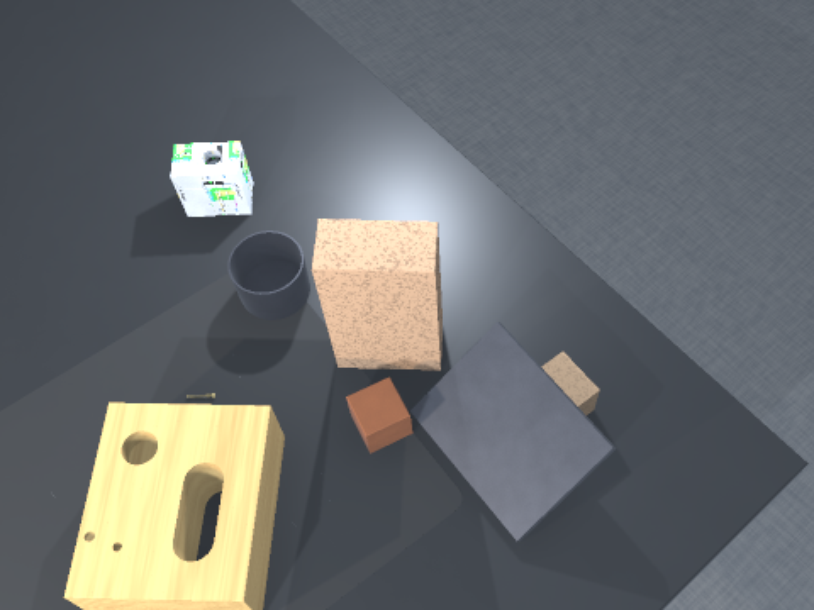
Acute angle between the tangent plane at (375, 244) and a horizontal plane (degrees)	0
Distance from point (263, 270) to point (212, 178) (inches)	4.1
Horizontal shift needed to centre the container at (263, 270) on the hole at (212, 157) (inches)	5.2
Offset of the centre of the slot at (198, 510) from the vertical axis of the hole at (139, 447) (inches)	3.1
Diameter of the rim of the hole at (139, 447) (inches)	1.2
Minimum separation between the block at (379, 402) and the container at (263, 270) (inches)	5.0
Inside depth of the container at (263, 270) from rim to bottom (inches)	2.0
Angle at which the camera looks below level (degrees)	60
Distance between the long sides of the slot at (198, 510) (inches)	1.3
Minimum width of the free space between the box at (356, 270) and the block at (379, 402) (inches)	1.1
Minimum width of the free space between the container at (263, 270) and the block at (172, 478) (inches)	4.8
